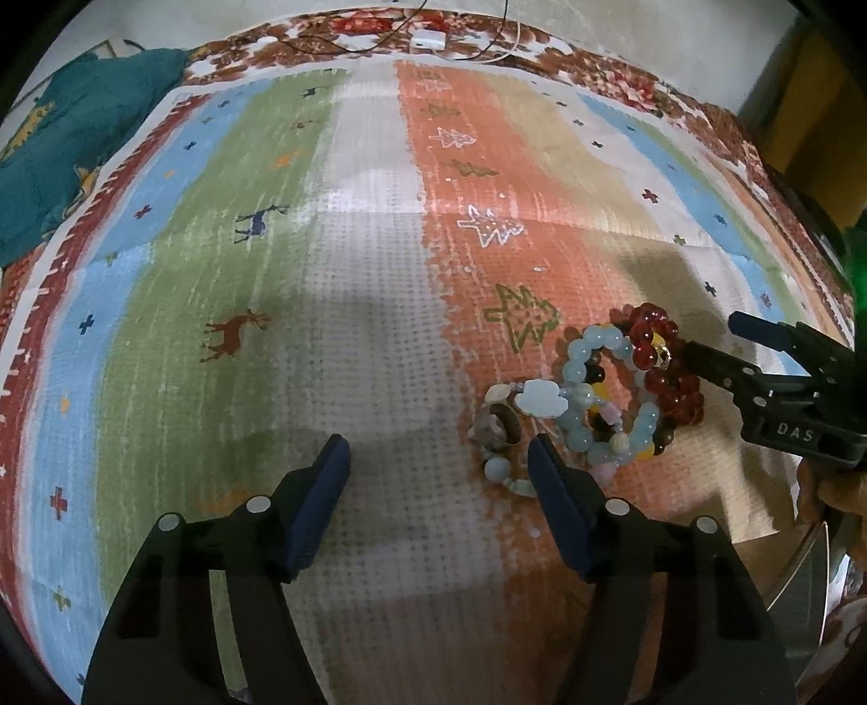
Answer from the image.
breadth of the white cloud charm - 1.6 cm
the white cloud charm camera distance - 13.5 cm
